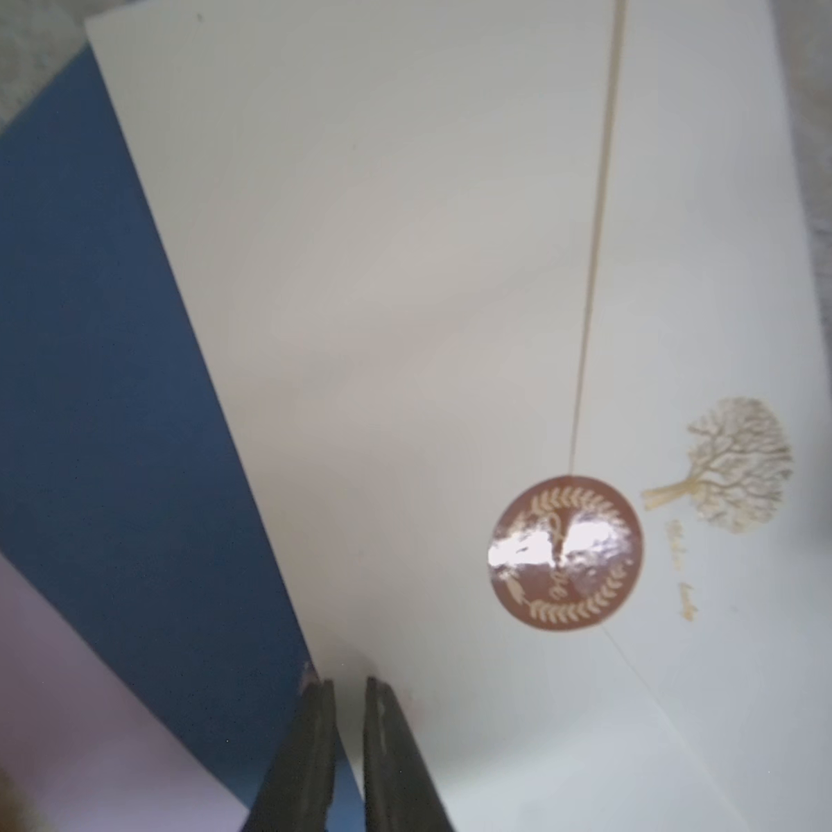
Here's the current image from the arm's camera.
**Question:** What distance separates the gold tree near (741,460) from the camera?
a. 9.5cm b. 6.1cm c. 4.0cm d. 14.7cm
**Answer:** a.

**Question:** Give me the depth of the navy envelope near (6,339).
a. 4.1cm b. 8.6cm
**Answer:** b.

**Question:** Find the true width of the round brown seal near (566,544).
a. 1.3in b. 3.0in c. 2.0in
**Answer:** a.

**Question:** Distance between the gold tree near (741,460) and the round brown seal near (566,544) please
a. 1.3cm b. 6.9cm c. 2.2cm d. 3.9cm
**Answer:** d.

